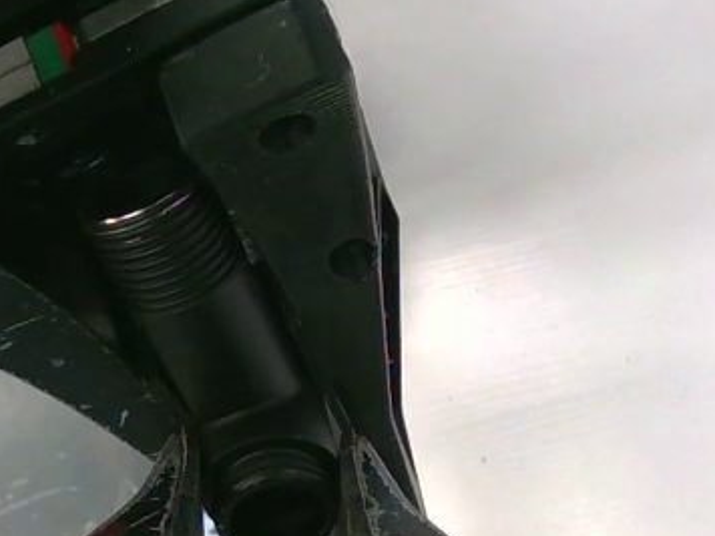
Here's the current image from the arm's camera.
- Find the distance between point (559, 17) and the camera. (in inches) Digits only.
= 20.5
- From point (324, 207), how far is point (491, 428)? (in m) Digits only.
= 0.346
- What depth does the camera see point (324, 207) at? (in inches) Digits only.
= 4.5
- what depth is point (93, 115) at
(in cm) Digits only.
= 10.4
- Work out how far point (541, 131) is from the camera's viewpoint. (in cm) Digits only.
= 49.4
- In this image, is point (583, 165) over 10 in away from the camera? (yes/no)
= Yes.
